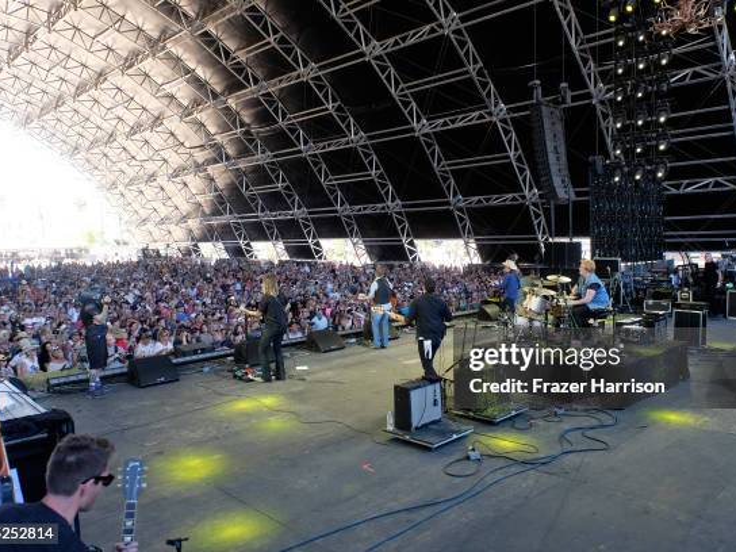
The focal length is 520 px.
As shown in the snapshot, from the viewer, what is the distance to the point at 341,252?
33.3 meters

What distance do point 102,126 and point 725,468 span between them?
4428 centimetres

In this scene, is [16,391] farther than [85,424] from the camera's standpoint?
No

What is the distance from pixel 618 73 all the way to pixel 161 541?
15950 mm

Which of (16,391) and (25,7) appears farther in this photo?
(25,7)

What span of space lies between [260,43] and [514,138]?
1152cm

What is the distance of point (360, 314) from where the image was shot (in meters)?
14.4

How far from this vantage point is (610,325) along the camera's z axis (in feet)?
27.4

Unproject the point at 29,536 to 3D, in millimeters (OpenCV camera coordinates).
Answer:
(-1327, 1021, 2066)

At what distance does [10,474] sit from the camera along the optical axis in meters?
2.96

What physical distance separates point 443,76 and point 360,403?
16924mm

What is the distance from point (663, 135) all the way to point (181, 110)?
2668 centimetres

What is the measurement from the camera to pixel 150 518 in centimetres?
431

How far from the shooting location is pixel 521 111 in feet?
66.4

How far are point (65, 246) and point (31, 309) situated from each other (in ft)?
195

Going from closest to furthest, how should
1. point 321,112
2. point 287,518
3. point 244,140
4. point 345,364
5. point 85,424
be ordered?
point 287,518
point 85,424
point 345,364
point 321,112
point 244,140

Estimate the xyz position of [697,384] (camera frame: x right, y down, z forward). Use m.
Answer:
(4.98, 1.65, 7.76)

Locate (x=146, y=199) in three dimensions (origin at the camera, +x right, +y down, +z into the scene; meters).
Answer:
(-18.87, -6.53, 44.82)

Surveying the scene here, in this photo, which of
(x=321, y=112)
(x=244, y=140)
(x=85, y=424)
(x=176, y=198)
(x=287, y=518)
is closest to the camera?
(x=287, y=518)

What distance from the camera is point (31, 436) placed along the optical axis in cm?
340

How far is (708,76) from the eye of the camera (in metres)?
16.4

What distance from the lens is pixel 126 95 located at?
33.9 m

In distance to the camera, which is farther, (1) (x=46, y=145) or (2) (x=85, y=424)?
(1) (x=46, y=145)
